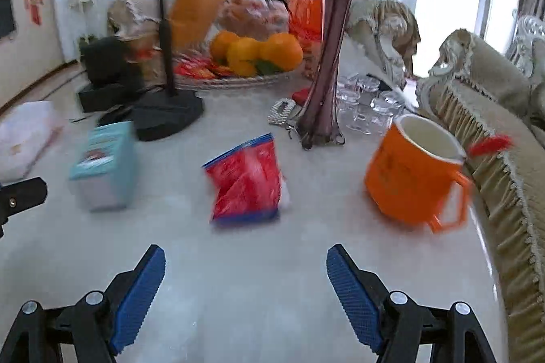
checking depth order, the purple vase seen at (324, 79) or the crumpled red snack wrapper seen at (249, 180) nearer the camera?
The crumpled red snack wrapper
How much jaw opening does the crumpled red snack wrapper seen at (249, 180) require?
About 6.1 cm
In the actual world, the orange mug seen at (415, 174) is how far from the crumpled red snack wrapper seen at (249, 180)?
About 14.1 cm
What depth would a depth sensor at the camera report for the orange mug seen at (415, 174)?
About 16.9 cm
